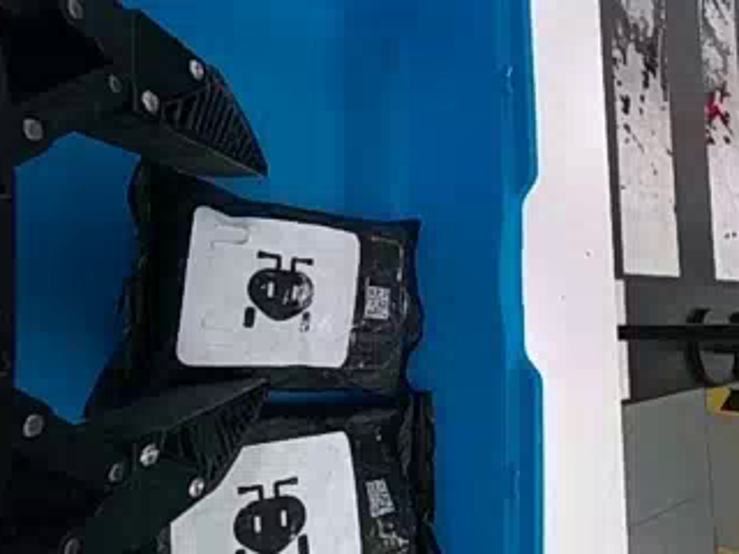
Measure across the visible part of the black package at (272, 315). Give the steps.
True size: about 12.1 cm
Edges: (132, 289), (414, 342)
Size in the image = sqrt((414 - 132)^2 + (342 - 289)^2) = 287 px
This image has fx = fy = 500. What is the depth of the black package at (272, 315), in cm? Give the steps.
Distance from the camera = focal length * true size / size in the image = 500 * 12.1 / 287 = 21.1 cm
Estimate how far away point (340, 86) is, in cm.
25.8
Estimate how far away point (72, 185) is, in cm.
19.1
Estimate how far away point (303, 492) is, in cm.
19.0
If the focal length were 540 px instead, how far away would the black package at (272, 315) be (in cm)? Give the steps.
Distance from the camera = focal length * true size / size in the image = 540 * 12.1 / 287 = 22.8 cm
